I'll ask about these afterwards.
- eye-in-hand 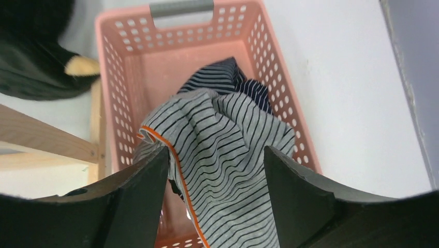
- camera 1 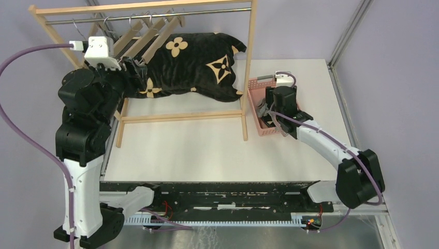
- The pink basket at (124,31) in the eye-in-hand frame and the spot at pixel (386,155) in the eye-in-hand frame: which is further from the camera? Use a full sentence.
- Looking at the pink basket at (124,31) in the eye-in-hand frame and the spot at pixel (386,155) in the eye-in-hand frame, the one further back is the spot at pixel (386,155) in the eye-in-hand frame.
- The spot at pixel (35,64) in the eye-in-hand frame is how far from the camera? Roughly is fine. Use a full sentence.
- The estimated depth of the spot at pixel (35,64) in the eye-in-hand frame from the camera is 10in.
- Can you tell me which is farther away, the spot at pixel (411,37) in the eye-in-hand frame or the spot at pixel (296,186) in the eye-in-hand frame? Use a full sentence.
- Of the spot at pixel (411,37) in the eye-in-hand frame and the spot at pixel (296,186) in the eye-in-hand frame, the more distant from the viewpoint is the spot at pixel (411,37) in the eye-in-hand frame.
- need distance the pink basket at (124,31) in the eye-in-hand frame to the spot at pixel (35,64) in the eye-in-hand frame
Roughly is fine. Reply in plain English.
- Straight-line distance, the pink basket at (124,31) in the eye-in-hand frame to the spot at pixel (35,64) in the eye-in-hand frame: 4in.
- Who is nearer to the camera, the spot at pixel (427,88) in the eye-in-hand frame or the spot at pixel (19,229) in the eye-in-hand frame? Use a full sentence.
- For the spot at pixel (427,88) in the eye-in-hand frame versus the spot at pixel (19,229) in the eye-in-hand frame, closer to the camera is the spot at pixel (19,229) in the eye-in-hand frame.
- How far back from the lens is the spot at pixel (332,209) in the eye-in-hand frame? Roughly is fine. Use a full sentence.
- Along the camera's viewing axis, the spot at pixel (332,209) in the eye-in-hand frame is 2in out.
